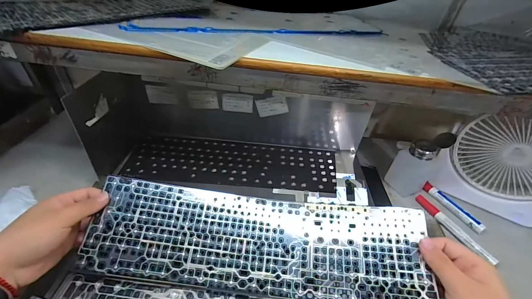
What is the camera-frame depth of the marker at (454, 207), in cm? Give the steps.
Edges: (424, 184), (483, 231)
Actual span parallel to the image plane ~ 13.4 cm
Span in the image = sqrt((483 - 424)**2 + (231 - 184)**2) = 75 px
Focal length ~ 260 px
Distance from the camera = focal length * actual span / span in the image = 260 * 13.4 / 75 = 46.5 cm
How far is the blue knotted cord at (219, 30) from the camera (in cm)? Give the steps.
Edges: (118, 27), (379, 35)
Actual span parallel to the image plane ~ 36.9 cm
Span in the image = sqrt((379 - 118)**2 + (35 - 27)**2) = 261 px
Distance from the camera = focal length * actual span / span in the image = 260 * 36.9 / 261 = 36.8 cm
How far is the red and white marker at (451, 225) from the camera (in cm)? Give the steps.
Edges: (415, 195), (495, 265)
Actual span parallel to the image plane ~ 17.4 cm
Span in the image = sqrt((495 - 415)**2 + (265 - 195)**2) = 106 px
Distance from the camera = focal length * actual span / span in the image = 260 * 17.4 / 106 = 42.7 cm
